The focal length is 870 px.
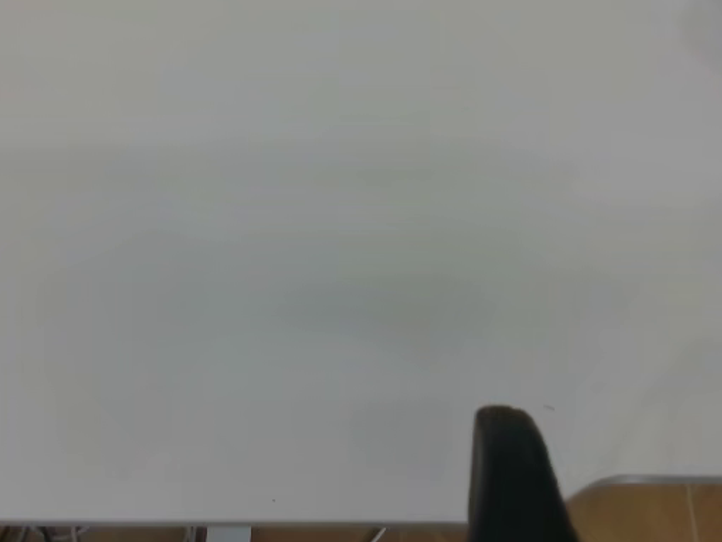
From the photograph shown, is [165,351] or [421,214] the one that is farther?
[421,214]

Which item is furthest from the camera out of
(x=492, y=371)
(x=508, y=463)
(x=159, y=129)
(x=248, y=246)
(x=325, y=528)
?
(x=159, y=129)

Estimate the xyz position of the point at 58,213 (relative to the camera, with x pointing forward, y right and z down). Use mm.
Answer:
(534, -186, -35)

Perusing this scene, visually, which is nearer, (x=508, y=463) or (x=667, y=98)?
(x=508, y=463)

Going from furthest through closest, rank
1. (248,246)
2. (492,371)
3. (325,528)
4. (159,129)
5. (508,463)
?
(159,129), (248,246), (492,371), (325,528), (508,463)

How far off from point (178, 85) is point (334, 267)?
171 mm

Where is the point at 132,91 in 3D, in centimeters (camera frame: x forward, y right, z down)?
(57.4, -15.1, -11.9)

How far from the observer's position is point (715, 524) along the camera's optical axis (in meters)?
1.320

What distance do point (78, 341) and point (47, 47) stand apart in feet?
0.723

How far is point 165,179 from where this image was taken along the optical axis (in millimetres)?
544

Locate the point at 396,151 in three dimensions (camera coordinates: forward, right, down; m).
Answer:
(0.552, 0.023, -0.076)

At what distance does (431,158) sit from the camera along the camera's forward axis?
1.802 ft

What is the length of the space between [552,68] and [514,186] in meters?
0.096

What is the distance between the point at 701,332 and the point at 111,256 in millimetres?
344

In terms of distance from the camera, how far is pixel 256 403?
47.8 centimetres

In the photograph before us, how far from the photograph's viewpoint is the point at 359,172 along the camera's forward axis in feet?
1.790

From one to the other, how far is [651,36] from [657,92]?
47 millimetres

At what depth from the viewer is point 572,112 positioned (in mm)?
563

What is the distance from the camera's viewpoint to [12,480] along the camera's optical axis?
0.461 metres

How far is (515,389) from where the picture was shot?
47.9 cm

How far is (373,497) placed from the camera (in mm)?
453
